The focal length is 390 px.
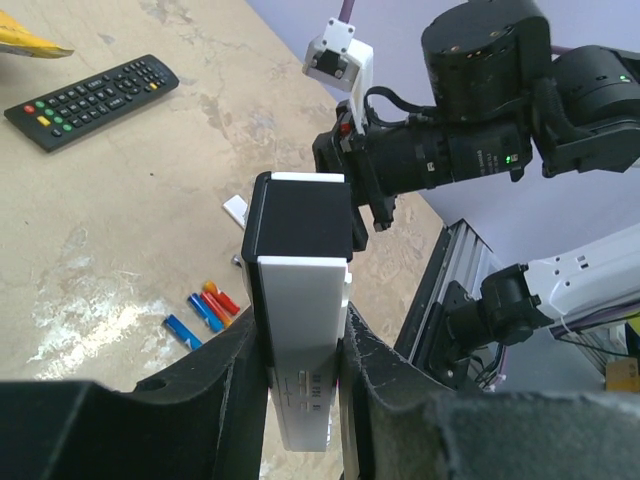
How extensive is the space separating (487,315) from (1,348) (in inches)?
20.20

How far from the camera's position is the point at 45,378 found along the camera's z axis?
0.280 meters

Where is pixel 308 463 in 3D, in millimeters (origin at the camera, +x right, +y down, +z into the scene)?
(-17, 207, 364)

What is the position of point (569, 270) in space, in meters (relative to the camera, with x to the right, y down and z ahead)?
(0.287, 0.032, 0.456)

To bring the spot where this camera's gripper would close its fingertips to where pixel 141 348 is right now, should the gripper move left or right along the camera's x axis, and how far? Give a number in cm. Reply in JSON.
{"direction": "left", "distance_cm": 14.6}

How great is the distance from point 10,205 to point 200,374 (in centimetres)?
33.5

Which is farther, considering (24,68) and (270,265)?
(24,68)

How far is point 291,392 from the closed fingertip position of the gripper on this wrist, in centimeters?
3.2

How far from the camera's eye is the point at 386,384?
0.073 metres

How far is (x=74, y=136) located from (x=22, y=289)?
0.501ft

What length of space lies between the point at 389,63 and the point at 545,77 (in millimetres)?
513

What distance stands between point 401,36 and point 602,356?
0.796 metres

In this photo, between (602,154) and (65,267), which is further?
(65,267)

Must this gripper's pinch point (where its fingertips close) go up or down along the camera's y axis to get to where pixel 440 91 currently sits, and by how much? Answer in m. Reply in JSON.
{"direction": "up", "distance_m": 0.123}

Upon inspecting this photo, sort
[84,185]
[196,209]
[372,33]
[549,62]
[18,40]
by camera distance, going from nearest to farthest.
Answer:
[549,62] → [18,40] → [84,185] → [196,209] → [372,33]

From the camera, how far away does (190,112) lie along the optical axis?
1.604 ft

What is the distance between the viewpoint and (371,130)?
0.317 m

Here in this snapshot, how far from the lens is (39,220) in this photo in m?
0.321

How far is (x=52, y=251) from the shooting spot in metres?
0.316

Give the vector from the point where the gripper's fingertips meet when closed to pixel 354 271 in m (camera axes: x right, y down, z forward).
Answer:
(0.047, 0.014, 0.387)

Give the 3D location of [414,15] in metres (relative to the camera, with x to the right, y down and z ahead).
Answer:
(0.149, -0.384, 0.652)

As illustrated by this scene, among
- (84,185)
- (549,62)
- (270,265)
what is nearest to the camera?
(270,265)

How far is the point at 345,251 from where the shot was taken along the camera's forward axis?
8.2 cm

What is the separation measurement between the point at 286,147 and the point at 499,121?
1.176 feet

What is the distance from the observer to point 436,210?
82.0 cm

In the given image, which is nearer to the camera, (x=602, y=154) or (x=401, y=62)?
(x=602, y=154)

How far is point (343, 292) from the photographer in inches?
3.48
